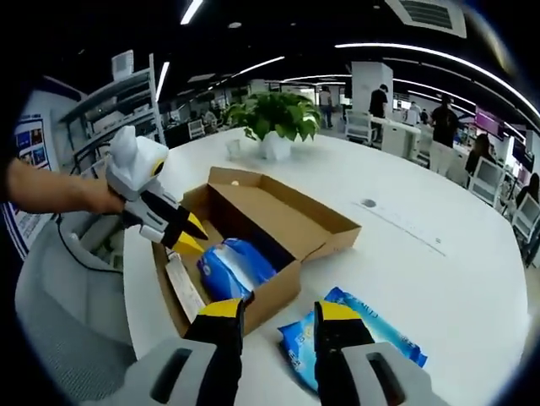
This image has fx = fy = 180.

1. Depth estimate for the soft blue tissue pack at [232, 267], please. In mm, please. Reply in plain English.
The distance between the lens and the soft blue tissue pack at [232, 267] is 226 millimetres.
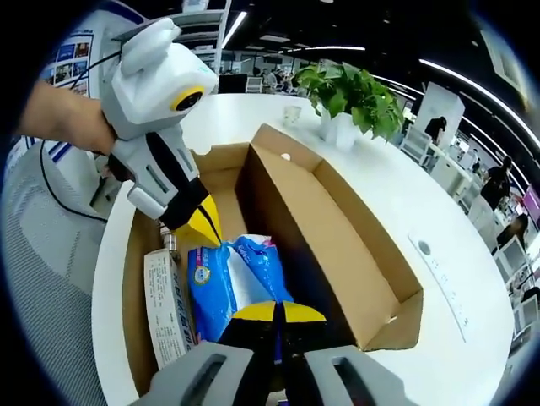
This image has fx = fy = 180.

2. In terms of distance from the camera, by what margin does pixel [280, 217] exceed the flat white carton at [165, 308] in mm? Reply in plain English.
The depth offset of pixel [280, 217] relative to the flat white carton at [165, 308] is 77 millimetres.
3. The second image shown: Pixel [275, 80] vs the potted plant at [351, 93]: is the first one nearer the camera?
no
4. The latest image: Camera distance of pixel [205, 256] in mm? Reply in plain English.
Pixel [205, 256] lies at roughly 154 millimetres from the camera.
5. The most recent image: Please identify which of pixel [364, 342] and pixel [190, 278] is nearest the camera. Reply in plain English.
For pixel [364, 342] versus pixel [190, 278], closer to the camera is pixel [364, 342].
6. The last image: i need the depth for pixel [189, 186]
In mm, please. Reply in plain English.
The camera sees pixel [189, 186] at a depth of 144 millimetres.
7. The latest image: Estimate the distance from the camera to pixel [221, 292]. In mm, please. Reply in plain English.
Pixel [221, 292] appears at a camera distance of 129 millimetres.
